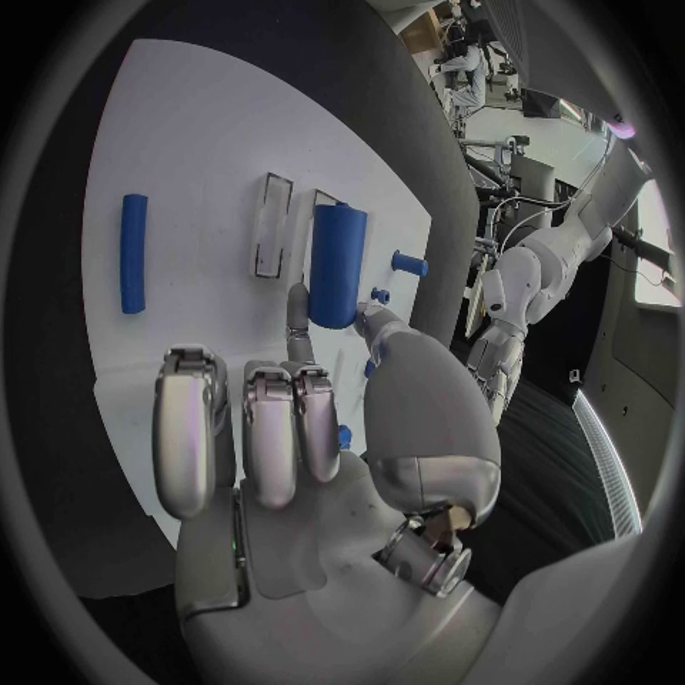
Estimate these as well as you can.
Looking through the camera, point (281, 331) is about 15.7 cm away.
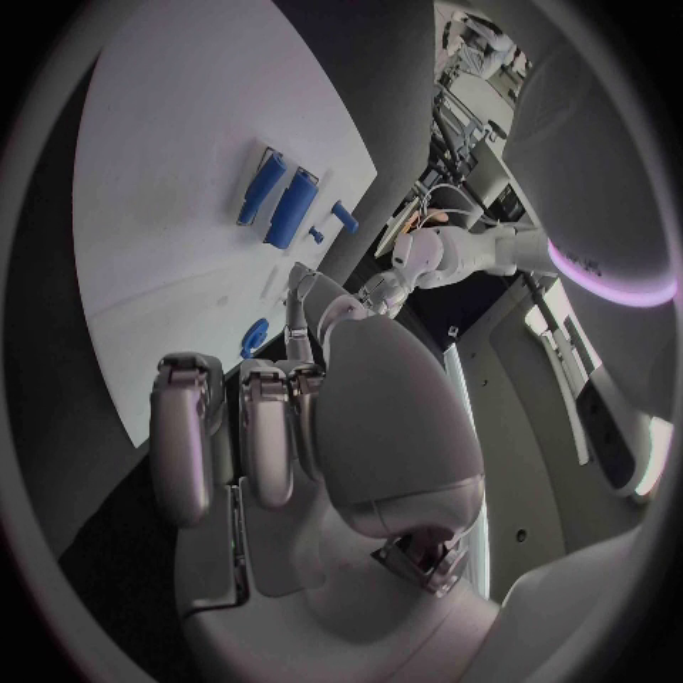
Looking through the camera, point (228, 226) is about 13.6 cm away.
